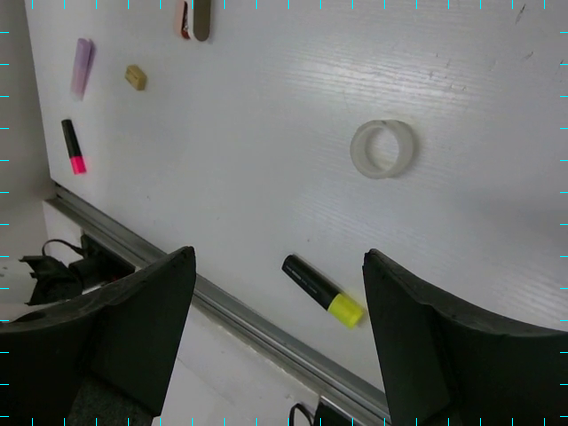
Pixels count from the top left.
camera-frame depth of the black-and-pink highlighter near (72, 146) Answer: 66.4 cm
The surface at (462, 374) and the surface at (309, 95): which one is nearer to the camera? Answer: the surface at (462, 374)
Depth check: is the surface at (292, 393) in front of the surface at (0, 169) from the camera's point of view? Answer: yes
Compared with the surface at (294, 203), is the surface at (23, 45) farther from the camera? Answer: yes
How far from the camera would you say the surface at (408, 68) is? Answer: 28.5 cm
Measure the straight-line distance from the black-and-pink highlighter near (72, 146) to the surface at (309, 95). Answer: 54.4 cm
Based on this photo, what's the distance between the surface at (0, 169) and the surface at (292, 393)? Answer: 77.3 cm
